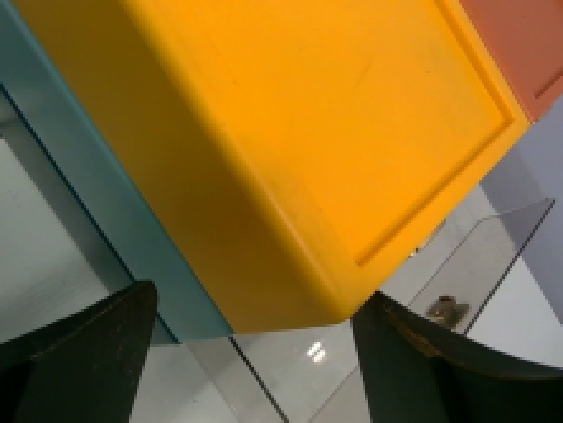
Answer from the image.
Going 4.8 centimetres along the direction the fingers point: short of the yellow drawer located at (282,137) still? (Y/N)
N
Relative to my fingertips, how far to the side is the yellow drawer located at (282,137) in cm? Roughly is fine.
1 centimetre right
